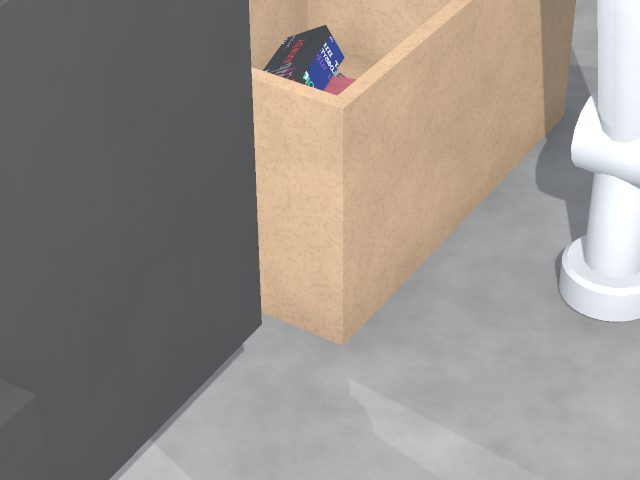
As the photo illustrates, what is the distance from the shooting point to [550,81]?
140.6 centimetres

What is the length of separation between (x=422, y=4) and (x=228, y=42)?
2.137 feet

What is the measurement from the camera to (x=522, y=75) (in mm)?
1341

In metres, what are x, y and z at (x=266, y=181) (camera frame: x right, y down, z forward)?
(-0.040, -0.044, 1.152)

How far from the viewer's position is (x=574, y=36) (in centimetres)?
159.2

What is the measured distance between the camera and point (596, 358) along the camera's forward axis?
118.8 cm

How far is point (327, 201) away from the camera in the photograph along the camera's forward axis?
112.7 cm

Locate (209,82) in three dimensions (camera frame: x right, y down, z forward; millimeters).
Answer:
(-62, -88, 851)

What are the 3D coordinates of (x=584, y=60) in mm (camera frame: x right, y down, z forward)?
(270, -183, 1552)

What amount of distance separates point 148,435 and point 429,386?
31.0 centimetres

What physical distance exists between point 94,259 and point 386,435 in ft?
1.25

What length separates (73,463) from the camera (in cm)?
85.1

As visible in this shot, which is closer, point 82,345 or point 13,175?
point 13,175

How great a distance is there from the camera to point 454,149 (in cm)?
126.5

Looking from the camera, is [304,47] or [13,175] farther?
[304,47]

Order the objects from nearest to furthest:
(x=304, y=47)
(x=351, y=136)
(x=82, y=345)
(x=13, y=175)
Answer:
(x=13, y=175)
(x=82, y=345)
(x=351, y=136)
(x=304, y=47)

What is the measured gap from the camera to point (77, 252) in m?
0.79

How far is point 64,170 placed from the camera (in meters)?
0.76

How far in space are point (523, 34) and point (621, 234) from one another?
22.2 centimetres

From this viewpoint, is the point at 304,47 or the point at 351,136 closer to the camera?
the point at 351,136

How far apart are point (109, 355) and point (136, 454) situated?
27.5 centimetres

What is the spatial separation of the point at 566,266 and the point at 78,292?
1.759 ft

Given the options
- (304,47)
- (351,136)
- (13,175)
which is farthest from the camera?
(304,47)
